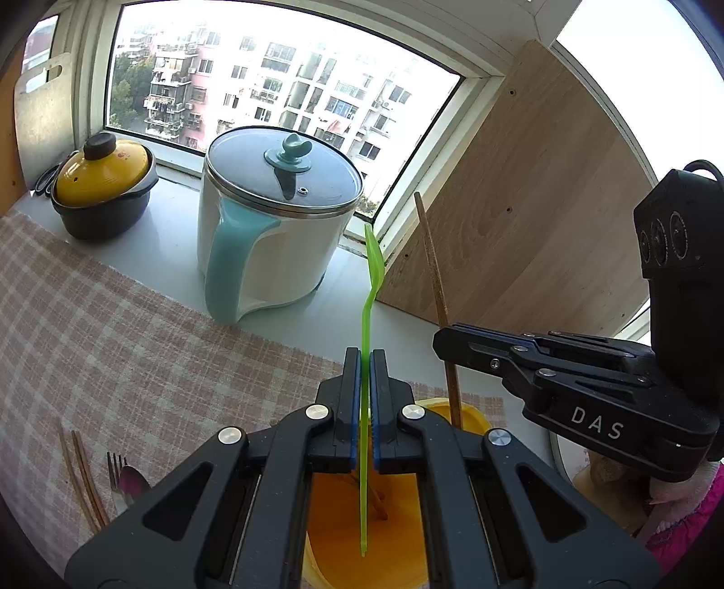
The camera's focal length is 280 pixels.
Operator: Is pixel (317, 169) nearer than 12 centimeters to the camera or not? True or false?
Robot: false
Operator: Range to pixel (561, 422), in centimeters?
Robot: Depth: 6.6 centimeters.
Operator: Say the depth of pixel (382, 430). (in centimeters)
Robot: 7.4 centimeters.
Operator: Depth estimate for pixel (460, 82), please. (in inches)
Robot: 11.4 inches.
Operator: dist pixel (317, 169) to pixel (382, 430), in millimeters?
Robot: 256 millimeters or so.
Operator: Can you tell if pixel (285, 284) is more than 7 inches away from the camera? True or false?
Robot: true
